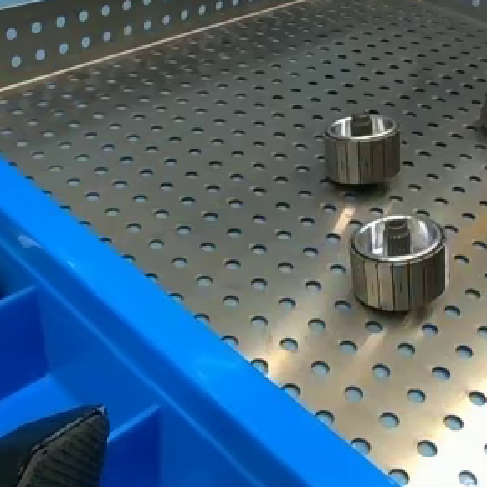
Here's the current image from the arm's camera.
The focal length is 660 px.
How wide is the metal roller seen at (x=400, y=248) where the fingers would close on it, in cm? 3.7 cm.
